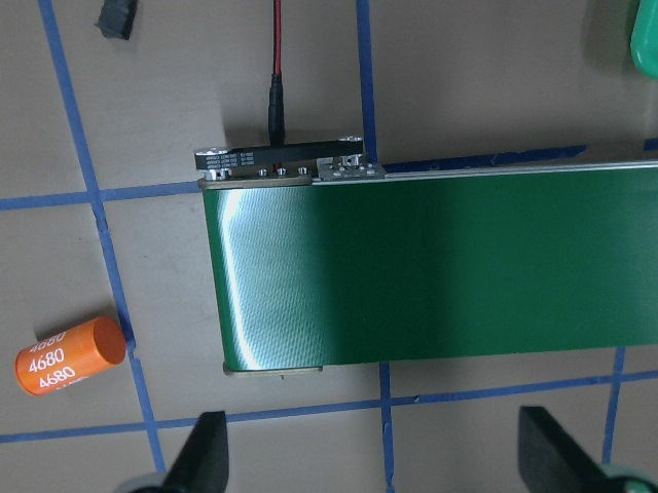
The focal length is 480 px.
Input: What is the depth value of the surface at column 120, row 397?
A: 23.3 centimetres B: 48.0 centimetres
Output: B: 48.0 centimetres
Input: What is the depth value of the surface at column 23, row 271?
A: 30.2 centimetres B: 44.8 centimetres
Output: B: 44.8 centimetres
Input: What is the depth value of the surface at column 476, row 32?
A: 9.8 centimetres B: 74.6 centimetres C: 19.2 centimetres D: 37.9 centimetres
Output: D: 37.9 centimetres
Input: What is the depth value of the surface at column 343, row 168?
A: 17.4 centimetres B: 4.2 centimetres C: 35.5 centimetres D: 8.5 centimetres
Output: C: 35.5 centimetres
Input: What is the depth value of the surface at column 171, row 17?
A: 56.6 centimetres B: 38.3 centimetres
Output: B: 38.3 centimetres
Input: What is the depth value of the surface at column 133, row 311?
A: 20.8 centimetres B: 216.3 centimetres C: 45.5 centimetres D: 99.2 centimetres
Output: C: 45.5 centimetres
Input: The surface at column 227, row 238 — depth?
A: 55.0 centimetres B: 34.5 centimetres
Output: B: 34.5 centimetres
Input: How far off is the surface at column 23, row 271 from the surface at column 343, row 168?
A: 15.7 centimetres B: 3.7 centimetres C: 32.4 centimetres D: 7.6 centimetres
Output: C: 32.4 centimetres
